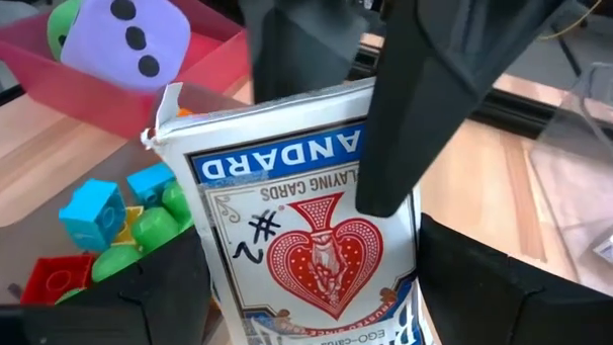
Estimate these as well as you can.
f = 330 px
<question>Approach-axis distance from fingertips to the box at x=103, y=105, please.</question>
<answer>The box at x=103, y=105 is 8 inches ahead.</answer>
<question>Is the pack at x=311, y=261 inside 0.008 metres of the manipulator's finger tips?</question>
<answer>no</answer>
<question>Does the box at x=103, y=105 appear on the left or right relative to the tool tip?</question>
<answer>Left, I think.</answer>
